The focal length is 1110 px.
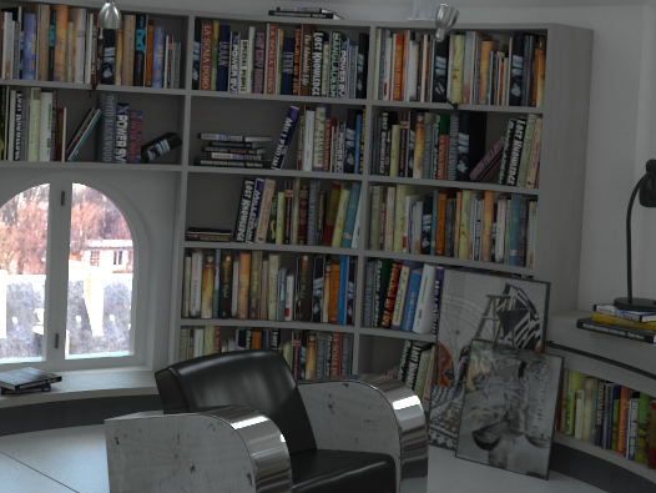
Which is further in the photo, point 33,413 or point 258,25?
point 258,25

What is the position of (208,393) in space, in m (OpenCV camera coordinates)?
(-0.40, 0.49, 3.81)

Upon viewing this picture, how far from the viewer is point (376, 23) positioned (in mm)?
5448

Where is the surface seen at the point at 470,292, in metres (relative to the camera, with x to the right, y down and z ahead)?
(0.69, 0.22, 5.31)

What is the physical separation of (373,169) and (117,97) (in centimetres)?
137

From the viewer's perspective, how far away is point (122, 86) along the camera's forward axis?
5421mm

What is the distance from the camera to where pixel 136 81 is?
5.47 meters

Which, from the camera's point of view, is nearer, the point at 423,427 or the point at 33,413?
the point at 423,427

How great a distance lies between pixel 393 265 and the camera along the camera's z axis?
557 cm

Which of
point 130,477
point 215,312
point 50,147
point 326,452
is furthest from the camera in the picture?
point 215,312

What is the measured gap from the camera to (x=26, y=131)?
17.4ft

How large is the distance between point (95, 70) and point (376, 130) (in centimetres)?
140

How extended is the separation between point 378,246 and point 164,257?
3.81 feet

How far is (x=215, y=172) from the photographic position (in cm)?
590

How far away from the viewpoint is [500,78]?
5.21 m

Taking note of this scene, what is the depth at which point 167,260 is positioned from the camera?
5.95m

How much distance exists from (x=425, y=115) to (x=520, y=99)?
529mm

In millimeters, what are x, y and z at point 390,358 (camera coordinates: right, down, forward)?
(337, 592, 5922)

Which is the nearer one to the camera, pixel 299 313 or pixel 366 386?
pixel 366 386

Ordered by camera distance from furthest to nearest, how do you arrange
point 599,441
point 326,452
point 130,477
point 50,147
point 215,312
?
point 215,312, point 50,147, point 599,441, point 326,452, point 130,477

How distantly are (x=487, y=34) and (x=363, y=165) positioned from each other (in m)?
0.90

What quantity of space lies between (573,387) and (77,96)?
282cm

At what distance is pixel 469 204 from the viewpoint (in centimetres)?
540
